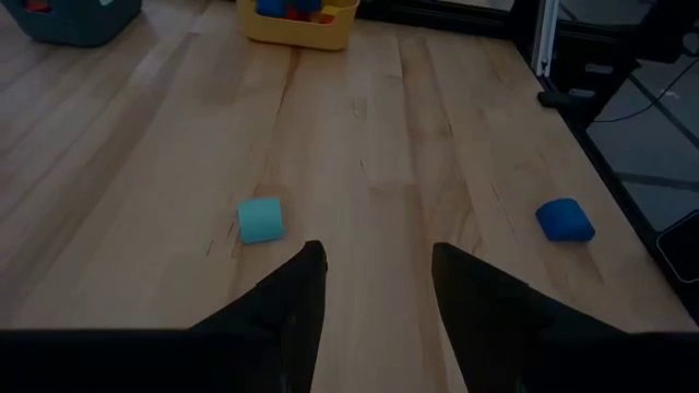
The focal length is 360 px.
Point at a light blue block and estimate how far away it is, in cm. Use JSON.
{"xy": [260, 219], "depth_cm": 24.9}
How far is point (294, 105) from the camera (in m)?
0.371
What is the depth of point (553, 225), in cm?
28.2
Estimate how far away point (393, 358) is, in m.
0.211
